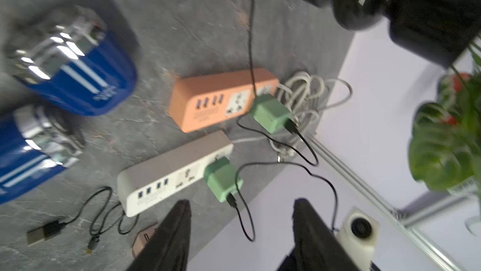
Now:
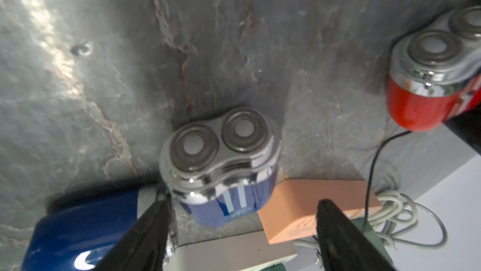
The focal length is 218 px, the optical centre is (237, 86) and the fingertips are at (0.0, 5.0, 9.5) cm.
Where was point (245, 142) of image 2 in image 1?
[58, 23]
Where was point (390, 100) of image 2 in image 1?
out of view
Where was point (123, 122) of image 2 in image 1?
out of view
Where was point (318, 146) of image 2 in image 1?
[184, 39]
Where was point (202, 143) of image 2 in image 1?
[27, 37]
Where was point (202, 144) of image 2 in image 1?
[27, 37]
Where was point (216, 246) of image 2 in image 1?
[156, 161]
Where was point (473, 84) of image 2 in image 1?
out of view
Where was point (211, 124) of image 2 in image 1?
[36, 25]
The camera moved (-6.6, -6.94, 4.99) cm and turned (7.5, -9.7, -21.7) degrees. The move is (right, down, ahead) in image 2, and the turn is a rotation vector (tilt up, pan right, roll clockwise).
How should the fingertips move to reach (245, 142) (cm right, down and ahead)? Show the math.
Match in image 1: (58, 23)
Lens distortion: small
Corrected for the turn = (58, 23) rotated by (-7.5, 9.7, 21.7) degrees = (142, 11)
Shift in y = 11 - 142 = -131 px
Pixels from centre = 11 - 86 = -75 px
Depth = (focal length × move down - pixels from centre × move ahead) / shift = (218 × (-6.94) - (-75) × 4.99) / (-131) = (-1512.92 - (-374.25)) / (-131) = -1138.67 / (-131) = 8.7 cm
Right of the camera = (x - centre x) × depth / focal length = (245 - 237) × 8.7 / 218 = 0.3 cm
Down from the camera = (y - centre y) × depth / focal length = (142 - 86) × 8.7 / 218 = 2.2 cm
Offset = (right, down, depth) - fingertips = (0.3, 2.2, 8.7) - (0.0, 5.0, 9.5) = (0.3, -2.8, -0.8) cm
Is that point where the fingertips would close? no
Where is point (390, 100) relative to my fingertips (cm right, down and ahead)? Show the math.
Match in image 1: out of view, so can't triangulate
Estimated depth ≈ 13.7 cm
Right of the camera = (x - centre x) × depth / focal length = (390 - 237) × 13.7 / 218 = 9.6 cm
Down from the camera = (y - centre y) × depth / focal length = (100 - 86) × 13.7 / 218 = 0.9 cm
Offset = (right, down, depth) - fingertips = (9.6, 0.9, 13.7) - (0.0, 5.0, 9.5) = (9.6, -4.1, 4.2) cm
Is that point where the fingertips would close? no
